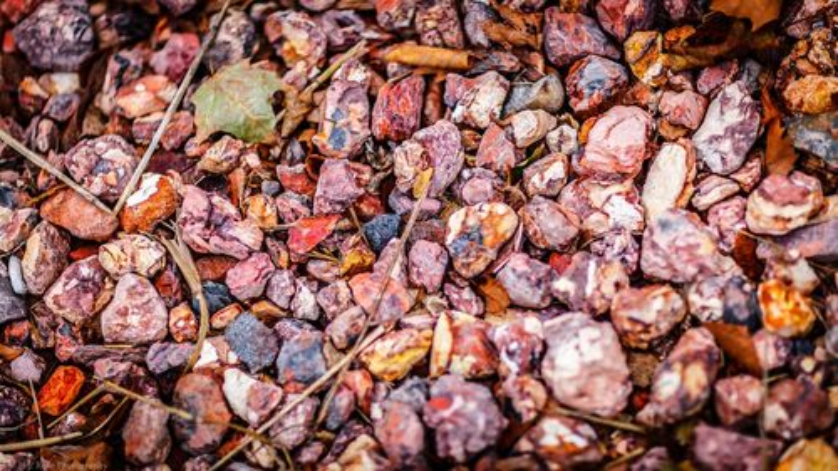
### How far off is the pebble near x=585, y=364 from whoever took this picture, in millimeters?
Around 277 mm.

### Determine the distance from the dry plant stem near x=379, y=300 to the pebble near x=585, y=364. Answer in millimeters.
roughly 61 mm

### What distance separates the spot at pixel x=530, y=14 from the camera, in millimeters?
That's 331 mm.

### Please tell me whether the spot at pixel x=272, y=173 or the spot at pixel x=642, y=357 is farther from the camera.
That's the spot at pixel x=272, y=173.

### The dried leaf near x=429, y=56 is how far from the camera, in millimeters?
Estimated at 332 mm.

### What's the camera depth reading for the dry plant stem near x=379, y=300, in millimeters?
Depth: 300 mm.

